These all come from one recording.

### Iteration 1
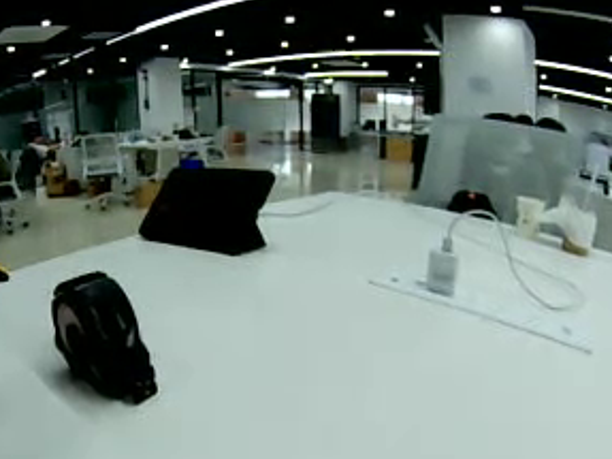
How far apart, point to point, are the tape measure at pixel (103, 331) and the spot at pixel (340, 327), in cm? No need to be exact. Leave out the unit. 24
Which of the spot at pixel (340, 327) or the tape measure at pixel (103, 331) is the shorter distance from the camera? tape measure at pixel (103, 331)
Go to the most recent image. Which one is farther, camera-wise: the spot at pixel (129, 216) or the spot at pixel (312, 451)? spot at pixel (129, 216)

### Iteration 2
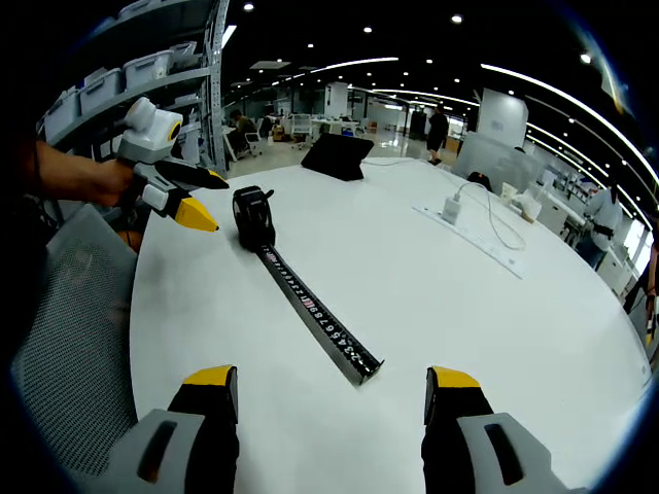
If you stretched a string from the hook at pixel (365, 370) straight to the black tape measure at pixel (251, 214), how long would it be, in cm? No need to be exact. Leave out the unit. 24
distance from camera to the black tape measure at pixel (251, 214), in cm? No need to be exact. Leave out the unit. 29
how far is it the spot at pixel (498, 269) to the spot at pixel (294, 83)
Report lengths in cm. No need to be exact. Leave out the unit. 640
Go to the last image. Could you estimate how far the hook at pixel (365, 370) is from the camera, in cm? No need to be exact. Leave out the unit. 17

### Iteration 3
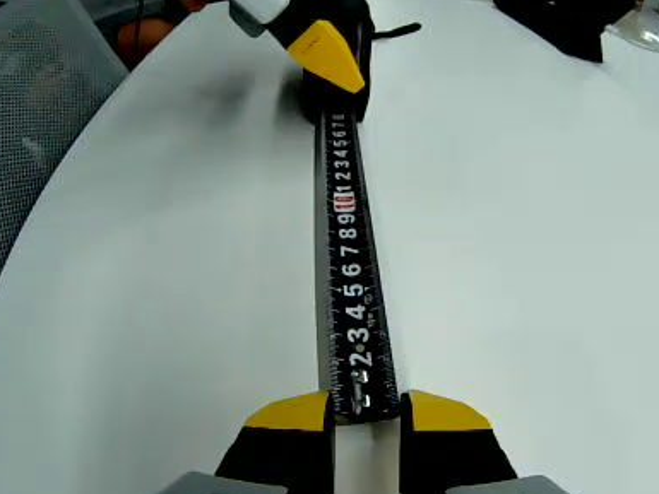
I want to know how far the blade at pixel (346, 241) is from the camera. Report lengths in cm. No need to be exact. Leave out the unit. 16
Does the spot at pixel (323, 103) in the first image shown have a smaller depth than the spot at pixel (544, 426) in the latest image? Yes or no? No.

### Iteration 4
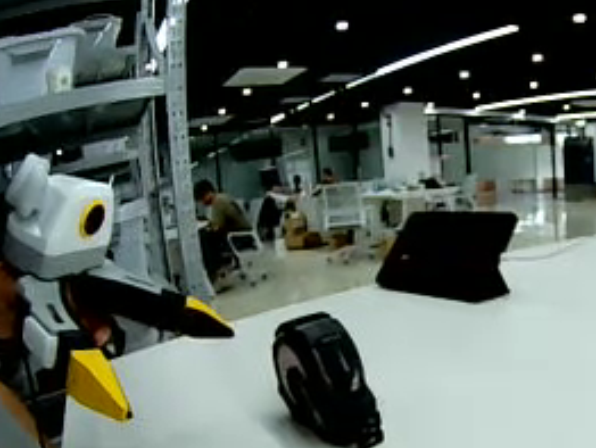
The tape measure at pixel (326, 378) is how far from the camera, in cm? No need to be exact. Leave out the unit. 32
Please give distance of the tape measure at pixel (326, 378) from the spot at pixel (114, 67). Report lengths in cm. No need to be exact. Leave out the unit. 244
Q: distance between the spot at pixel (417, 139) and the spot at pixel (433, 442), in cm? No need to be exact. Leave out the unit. 524
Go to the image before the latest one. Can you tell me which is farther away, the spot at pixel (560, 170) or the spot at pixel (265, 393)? spot at pixel (560, 170)
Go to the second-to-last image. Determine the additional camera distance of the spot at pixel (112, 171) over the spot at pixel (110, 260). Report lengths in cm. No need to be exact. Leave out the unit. 5
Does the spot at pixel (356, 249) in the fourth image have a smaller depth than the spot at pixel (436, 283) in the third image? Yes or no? No.
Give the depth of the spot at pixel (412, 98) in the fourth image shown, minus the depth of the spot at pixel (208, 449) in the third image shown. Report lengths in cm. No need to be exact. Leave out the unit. 527
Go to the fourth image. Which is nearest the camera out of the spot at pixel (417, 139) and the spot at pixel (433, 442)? spot at pixel (433, 442)
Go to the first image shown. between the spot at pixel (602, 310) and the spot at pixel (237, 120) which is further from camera spot at pixel (237, 120)
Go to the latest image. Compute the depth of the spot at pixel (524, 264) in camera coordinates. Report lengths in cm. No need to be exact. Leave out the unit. 81
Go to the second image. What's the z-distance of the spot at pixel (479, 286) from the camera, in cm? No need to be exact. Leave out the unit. 28
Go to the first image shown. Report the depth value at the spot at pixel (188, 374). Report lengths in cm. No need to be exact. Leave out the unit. 35
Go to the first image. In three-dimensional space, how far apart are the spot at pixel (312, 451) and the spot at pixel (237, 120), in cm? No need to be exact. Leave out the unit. 539
